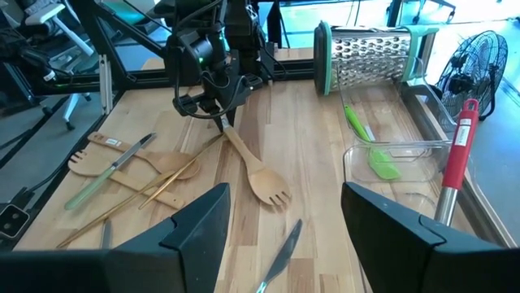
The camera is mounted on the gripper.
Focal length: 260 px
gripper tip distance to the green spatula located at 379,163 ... 42.7 centimeters.
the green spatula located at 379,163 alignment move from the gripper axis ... 20.2 centimeters to the right; 14.4 centimeters down.
